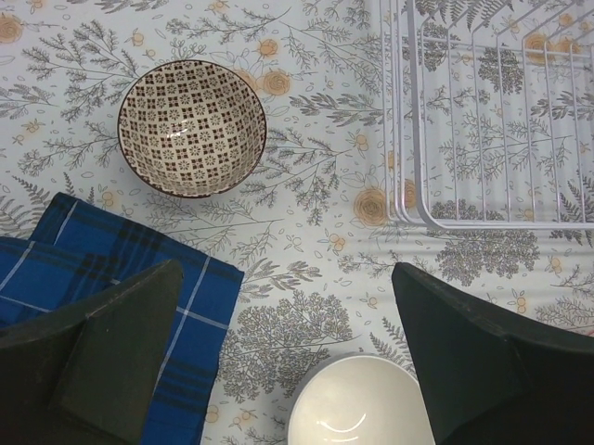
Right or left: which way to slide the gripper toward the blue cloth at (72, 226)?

Measured against the claw, the blue cloth at (72, 226) lies left.

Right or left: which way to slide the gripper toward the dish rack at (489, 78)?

Measured against the claw, the dish rack at (489, 78) lies right.

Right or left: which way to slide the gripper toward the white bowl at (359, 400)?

Measured against the claw, the white bowl at (359, 400) lies right.

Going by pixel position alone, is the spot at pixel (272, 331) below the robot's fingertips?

Yes.

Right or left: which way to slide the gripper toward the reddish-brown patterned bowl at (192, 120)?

Measured against the claw, the reddish-brown patterned bowl at (192, 120) lies left.

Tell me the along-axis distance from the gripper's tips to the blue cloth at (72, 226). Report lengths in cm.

The approach depth from the fingertips to the blue cloth at (72, 226) is about 11.3 centimetres.

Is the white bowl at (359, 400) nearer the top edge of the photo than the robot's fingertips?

No.

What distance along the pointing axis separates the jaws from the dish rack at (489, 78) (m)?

Measured along the approach axis, the fingertips are short of the dish rack at (489, 78) by 0.310 metres.

